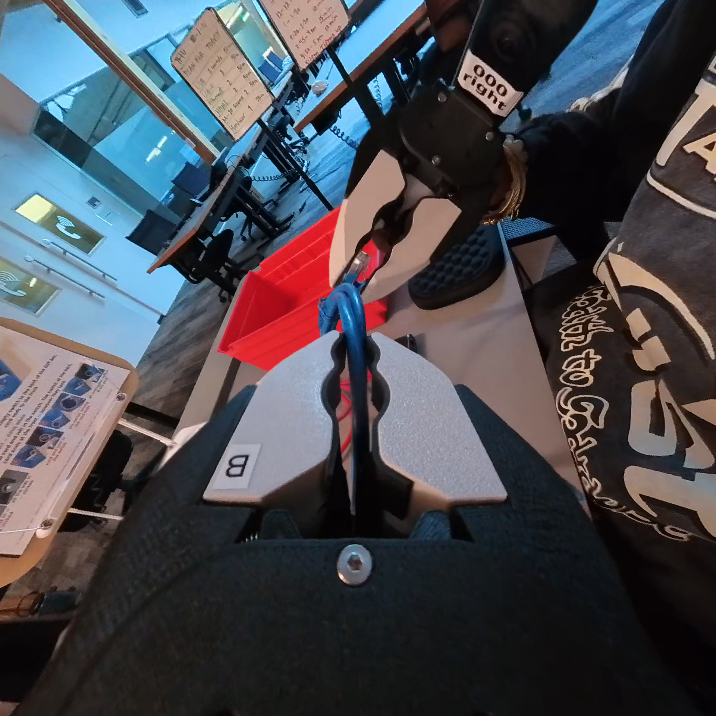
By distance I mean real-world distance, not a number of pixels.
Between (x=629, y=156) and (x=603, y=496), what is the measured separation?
310 mm

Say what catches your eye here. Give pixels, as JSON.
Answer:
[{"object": "red bin", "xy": [286, 306]}]

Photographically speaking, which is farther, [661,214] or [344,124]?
[344,124]

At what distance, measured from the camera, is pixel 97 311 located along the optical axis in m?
4.092

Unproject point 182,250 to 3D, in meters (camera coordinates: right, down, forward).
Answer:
(-1.405, -0.860, 2.411)

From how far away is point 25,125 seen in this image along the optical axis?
3.887m

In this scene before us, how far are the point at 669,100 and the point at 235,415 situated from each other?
1.217ft

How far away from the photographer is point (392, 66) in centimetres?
206.2

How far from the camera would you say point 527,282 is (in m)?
0.395

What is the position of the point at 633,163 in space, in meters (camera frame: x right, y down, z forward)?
(0.261, -0.185, 0.285)

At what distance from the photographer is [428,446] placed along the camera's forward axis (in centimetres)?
7.5

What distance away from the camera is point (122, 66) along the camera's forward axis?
3323 mm

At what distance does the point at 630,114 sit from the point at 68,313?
210.09 inches

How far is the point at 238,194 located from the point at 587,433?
3.752 metres

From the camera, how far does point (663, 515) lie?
163 millimetres

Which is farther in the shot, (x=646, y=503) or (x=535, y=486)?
(x=646, y=503)

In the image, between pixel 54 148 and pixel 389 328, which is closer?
pixel 389 328

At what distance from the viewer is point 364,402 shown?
0.131 meters
